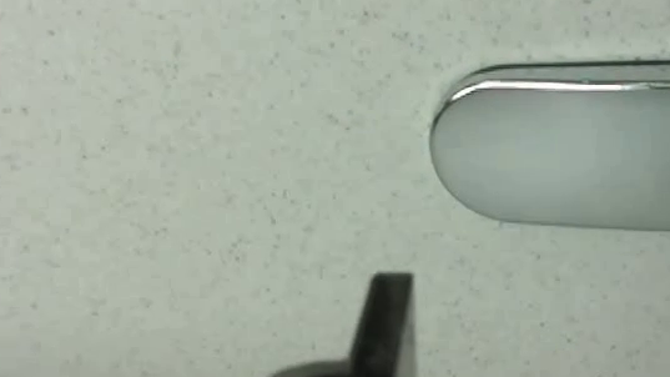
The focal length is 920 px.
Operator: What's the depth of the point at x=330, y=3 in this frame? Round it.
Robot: ~32cm
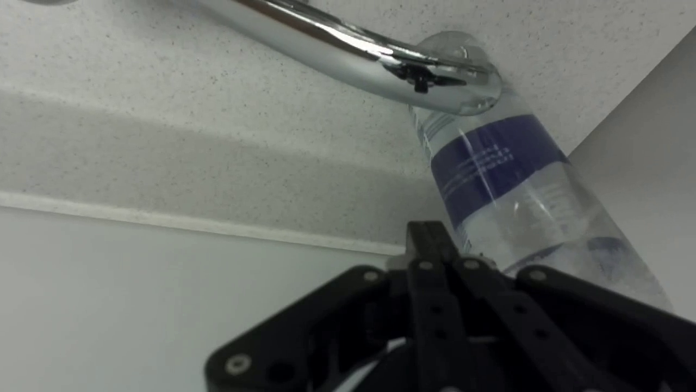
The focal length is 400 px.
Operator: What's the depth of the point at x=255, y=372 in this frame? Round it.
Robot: ~8cm
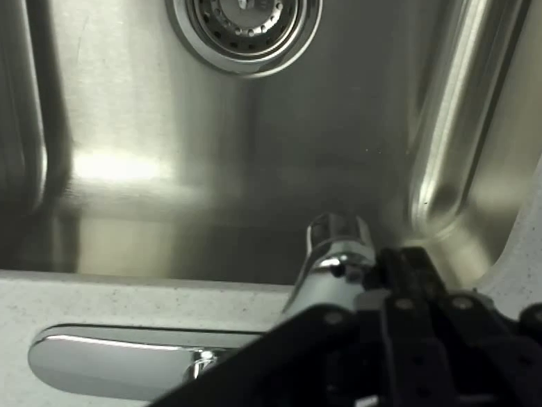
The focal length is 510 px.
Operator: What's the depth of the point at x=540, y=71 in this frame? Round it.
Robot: ~32cm
